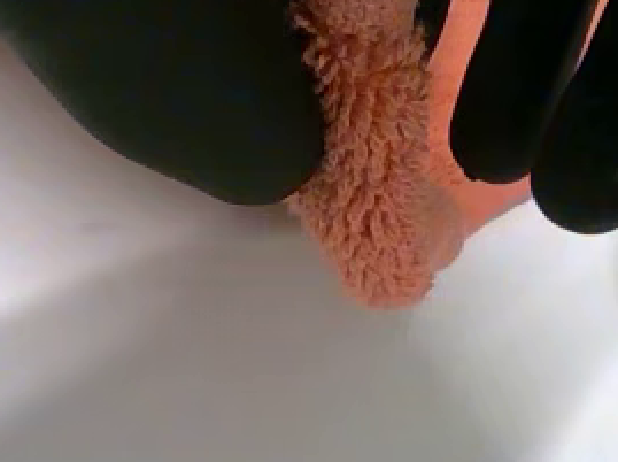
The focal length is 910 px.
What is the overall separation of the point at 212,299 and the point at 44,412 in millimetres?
44

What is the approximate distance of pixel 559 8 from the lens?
131mm

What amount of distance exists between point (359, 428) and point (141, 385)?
0.047m

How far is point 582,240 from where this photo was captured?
10.76 inches

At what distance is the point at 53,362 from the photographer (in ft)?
0.573

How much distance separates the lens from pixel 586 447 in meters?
0.222

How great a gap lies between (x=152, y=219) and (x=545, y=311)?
110mm

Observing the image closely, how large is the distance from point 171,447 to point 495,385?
8.5 cm

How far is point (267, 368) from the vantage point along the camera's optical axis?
7.65 inches

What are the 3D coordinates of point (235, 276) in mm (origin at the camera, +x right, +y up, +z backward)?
(-16, -10, -205)

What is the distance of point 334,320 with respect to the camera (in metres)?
0.210

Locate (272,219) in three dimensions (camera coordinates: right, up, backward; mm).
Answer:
(-8, 3, -220)

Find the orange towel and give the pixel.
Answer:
(377, 180)

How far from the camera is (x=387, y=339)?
214mm

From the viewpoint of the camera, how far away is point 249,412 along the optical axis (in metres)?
0.186
